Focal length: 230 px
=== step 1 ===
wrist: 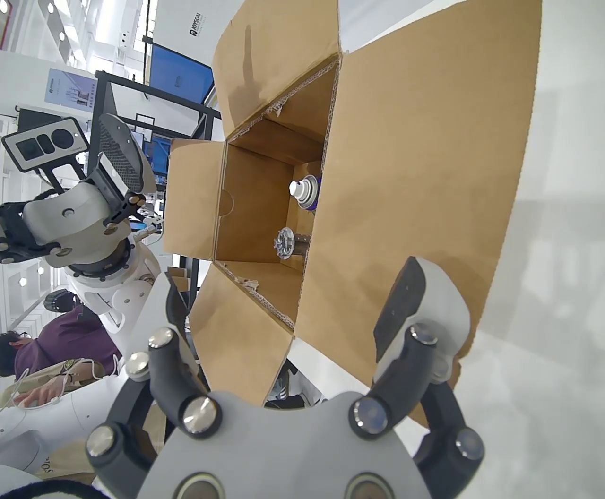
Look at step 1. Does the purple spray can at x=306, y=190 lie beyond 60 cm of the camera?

no

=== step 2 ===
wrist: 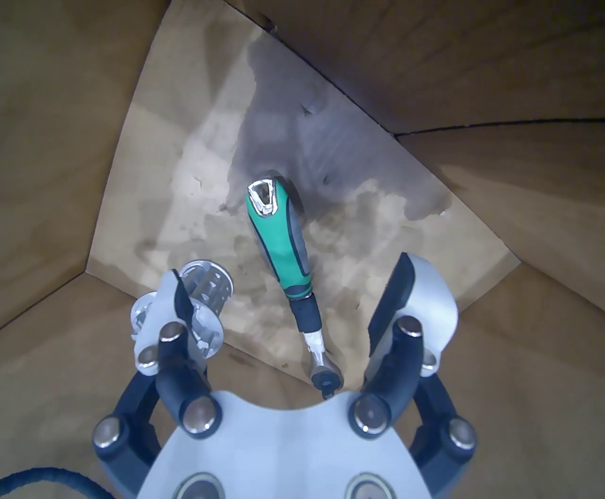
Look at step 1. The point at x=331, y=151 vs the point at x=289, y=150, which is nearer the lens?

the point at x=331, y=151

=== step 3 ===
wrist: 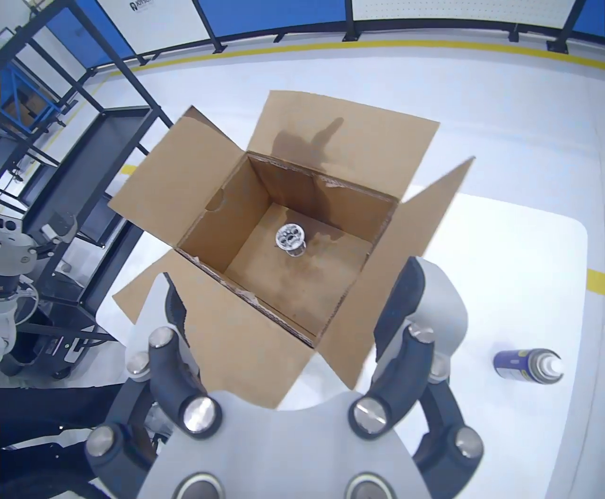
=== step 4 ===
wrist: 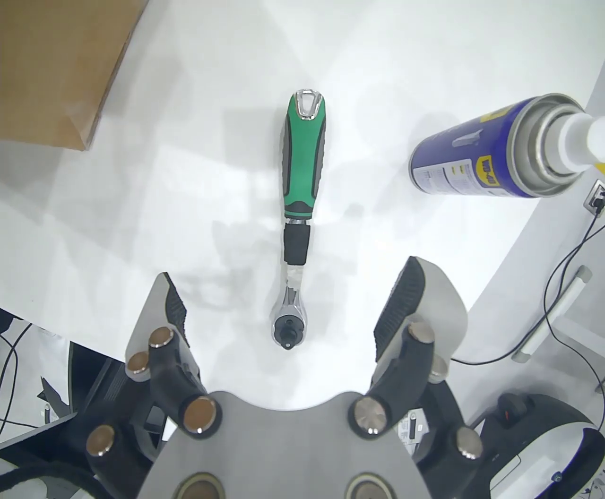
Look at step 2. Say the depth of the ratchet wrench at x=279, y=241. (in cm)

approx. 14.0 cm

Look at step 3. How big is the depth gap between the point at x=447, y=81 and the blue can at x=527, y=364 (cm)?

approx. 116.8 cm

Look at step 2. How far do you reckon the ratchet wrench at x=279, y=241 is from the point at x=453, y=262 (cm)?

approx. 13.8 cm

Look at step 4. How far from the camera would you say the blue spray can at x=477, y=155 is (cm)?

approx. 10.8 cm

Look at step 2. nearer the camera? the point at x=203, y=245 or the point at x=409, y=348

the point at x=409, y=348

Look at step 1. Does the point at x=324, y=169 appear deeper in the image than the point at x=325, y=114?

no

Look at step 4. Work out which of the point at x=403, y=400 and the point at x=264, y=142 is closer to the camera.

the point at x=403, y=400

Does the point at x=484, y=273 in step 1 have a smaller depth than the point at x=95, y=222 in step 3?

yes

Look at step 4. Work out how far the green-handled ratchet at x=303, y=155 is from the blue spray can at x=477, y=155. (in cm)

approx. 9.9 cm

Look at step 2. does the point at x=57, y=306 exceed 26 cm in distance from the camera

no

